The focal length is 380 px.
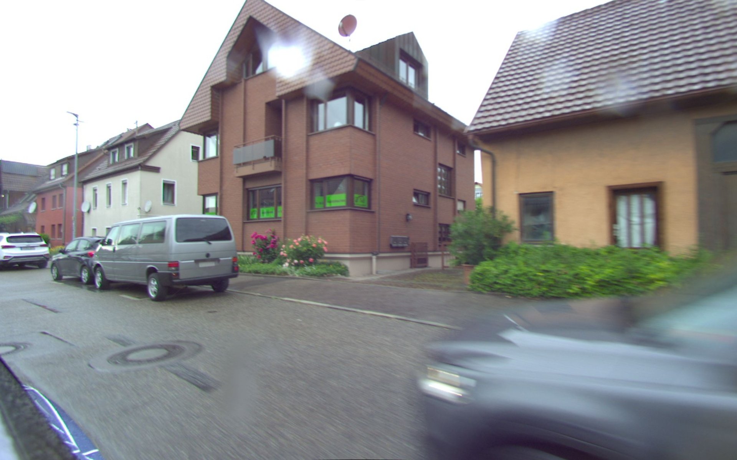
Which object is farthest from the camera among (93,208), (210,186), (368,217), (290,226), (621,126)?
(93,208)

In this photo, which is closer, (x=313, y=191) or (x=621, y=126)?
(x=621, y=126)

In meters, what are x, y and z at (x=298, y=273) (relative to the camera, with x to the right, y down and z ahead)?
(-1.99, 1.36, 11.95)

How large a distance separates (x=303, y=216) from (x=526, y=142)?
26.2 ft

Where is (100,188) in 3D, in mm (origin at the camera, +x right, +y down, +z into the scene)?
(-17579, -2651, 25702)

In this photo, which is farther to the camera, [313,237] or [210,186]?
[210,186]

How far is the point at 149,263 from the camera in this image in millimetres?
8750

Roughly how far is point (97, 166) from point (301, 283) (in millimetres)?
29407

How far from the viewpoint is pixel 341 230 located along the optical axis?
42.6 ft

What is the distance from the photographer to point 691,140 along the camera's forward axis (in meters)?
7.59

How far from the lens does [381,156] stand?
1440 centimetres

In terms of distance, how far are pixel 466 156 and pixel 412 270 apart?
8524 millimetres

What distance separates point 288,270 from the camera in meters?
12.2

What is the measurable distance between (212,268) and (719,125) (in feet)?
35.6

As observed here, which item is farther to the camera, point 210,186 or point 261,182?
point 210,186

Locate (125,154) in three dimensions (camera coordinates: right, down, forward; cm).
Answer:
(-1554, -473, 2506)

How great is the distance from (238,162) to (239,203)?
1712mm

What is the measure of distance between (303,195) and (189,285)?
629cm

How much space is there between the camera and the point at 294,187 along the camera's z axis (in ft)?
47.4

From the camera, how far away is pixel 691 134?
7.60 m

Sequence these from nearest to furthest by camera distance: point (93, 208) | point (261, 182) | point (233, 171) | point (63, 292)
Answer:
point (63, 292) → point (261, 182) → point (233, 171) → point (93, 208)

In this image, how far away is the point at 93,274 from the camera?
10.9 meters

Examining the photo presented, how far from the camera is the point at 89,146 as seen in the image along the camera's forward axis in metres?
37.3
